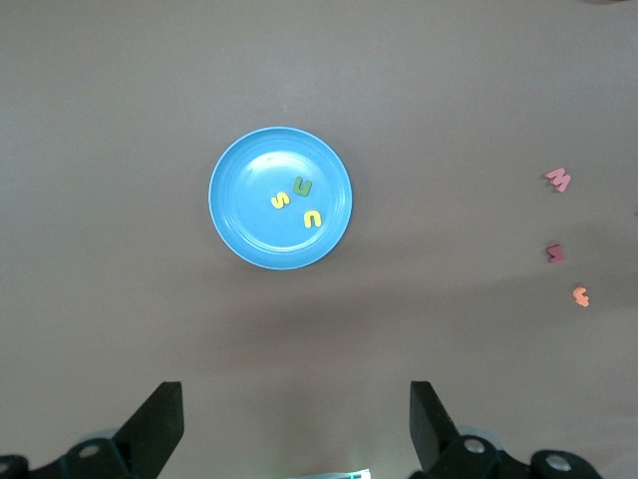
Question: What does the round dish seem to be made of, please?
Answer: It looks like plastic.

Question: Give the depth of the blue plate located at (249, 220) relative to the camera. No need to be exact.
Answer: 55 cm

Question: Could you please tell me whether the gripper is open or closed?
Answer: It is open.

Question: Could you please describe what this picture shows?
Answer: A blue round plate holding two yellow letters and a green one sits on a plain grey-brown surface, with a few pink and orange letter-like pieces to the right and dark gripper fingers at the bottom edge.

